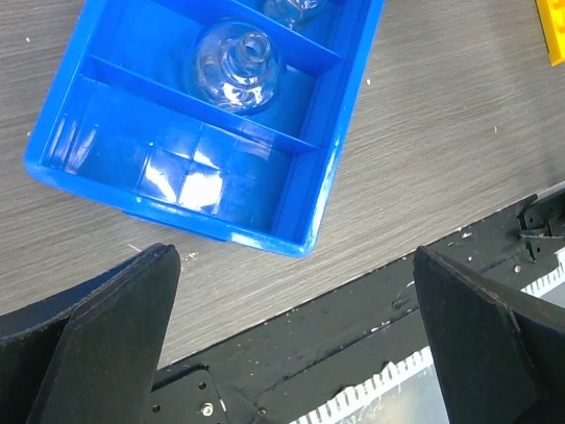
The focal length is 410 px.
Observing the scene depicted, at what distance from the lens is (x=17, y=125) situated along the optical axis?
31.9 centimetres

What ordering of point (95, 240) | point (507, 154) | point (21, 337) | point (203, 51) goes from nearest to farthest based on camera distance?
point (21, 337) < point (203, 51) < point (95, 240) < point (507, 154)

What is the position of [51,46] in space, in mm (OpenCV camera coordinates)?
(-181, -131, 325)

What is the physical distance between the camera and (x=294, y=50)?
0.35 m

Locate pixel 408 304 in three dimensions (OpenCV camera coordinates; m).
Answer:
(0.139, 0.102, 0.446)

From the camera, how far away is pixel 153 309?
126 millimetres

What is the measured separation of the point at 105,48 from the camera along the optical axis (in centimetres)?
33.2

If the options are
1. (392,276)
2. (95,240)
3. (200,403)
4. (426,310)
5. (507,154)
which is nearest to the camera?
(426,310)

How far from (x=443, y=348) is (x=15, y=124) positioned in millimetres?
339

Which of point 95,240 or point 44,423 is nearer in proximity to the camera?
point 44,423

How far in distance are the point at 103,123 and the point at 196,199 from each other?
0.315 feet

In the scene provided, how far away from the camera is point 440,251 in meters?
0.46

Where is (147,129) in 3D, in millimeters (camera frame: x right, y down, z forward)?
(-113, -69, 347)

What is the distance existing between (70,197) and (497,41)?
19.80 inches

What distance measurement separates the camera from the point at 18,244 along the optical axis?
0.32 m

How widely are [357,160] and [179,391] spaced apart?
27.3cm

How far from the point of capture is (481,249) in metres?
0.48

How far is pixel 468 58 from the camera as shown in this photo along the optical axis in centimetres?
46.9

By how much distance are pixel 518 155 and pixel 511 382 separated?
50.3 centimetres

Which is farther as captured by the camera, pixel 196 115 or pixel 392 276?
pixel 392 276

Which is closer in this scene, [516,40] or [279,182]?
[279,182]

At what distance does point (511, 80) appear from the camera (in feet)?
1.62
